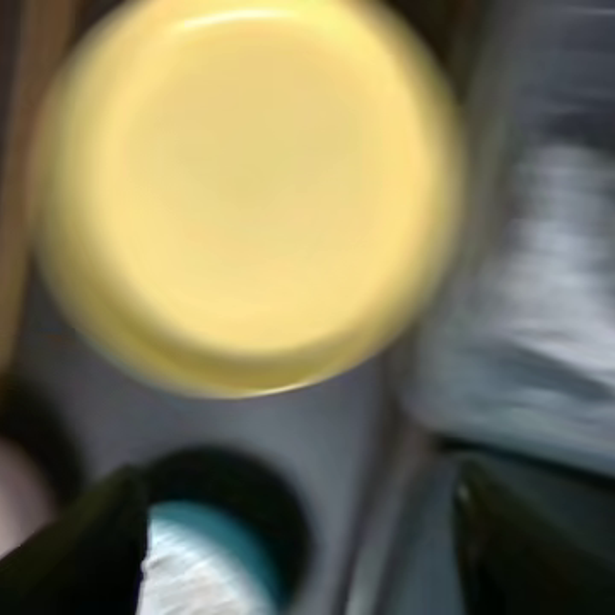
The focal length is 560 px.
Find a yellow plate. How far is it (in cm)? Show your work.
Pixel: (246, 173)
Endpoints: (38, 198), (456, 198)
Size in pixels = 456 - 38 = 418 px
Actual size ≈ 20.8 cm
Distance = focal length · actual size / size in pixels = 560 · 20.8 / 418 = 27.9 cm
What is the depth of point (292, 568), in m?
0.27
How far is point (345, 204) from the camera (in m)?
0.25
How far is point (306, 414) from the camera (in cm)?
26.5
